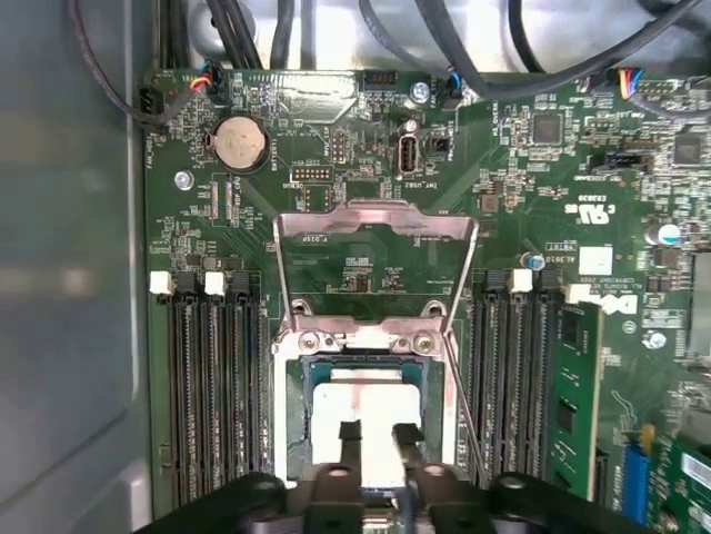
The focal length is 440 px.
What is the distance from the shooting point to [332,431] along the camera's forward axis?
17.2cm

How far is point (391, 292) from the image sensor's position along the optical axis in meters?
0.182

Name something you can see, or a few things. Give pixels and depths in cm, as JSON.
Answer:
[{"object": "cpu", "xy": [367, 404], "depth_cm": 17.3}]

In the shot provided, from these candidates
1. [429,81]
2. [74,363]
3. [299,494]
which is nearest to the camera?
[299,494]

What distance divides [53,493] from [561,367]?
179mm

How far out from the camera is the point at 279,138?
178 mm

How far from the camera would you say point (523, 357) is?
0.181m

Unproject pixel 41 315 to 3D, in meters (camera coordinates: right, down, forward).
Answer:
(-0.089, 0.012, 0.123)

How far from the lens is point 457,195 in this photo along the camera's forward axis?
179 millimetres

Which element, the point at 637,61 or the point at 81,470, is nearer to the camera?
the point at 81,470

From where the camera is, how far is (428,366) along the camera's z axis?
0.181m

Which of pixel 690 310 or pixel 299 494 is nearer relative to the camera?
pixel 299 494

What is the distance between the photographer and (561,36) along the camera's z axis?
0.614 ft

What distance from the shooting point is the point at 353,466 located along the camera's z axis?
0.380 feet

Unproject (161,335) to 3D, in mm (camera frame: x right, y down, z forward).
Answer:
(-80, 26, 181)

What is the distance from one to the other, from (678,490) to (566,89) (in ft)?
0.521

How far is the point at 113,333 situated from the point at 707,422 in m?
0.216

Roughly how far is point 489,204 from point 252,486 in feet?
0.439
